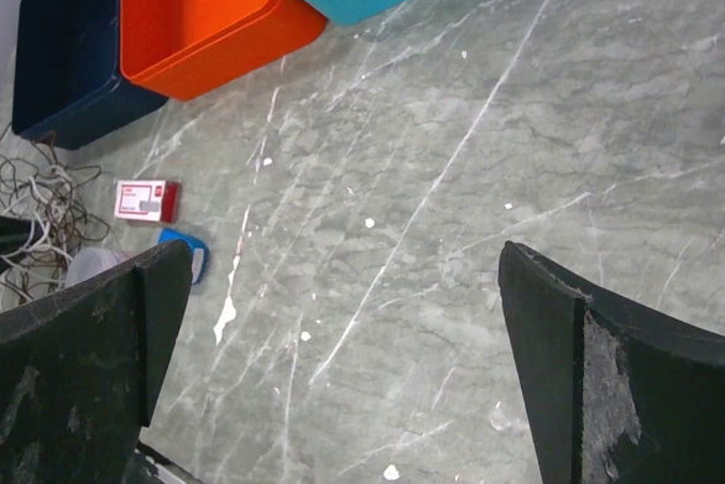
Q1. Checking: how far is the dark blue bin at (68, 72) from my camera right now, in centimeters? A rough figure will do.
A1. Around 63 cm.

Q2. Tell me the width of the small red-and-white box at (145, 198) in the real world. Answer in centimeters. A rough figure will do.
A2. About 4 cm across.

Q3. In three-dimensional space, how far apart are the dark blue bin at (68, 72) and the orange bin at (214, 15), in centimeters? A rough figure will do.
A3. Looks like 24 cm.

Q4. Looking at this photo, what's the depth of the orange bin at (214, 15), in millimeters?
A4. Estimated at 505 mm.

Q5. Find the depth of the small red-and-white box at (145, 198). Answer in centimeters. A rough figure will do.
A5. It's about 49 cm away.

